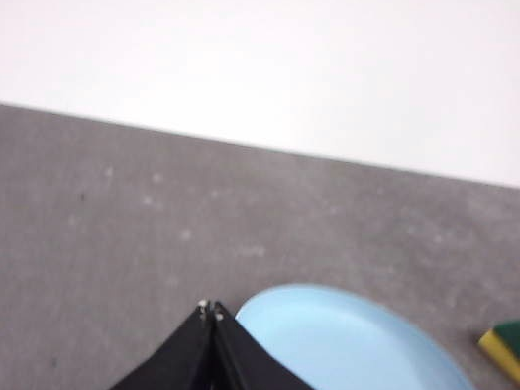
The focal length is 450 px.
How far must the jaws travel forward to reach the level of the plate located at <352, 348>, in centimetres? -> 21.8 cm
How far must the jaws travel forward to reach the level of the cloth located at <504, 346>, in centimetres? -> 24.6 cm
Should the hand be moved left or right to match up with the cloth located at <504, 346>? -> Right
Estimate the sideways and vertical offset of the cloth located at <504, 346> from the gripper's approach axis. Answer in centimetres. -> 27.9 cm to the right and 18.5 cm down
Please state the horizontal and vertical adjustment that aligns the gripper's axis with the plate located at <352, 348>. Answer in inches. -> 4.9 in to the right and 6.6 in down
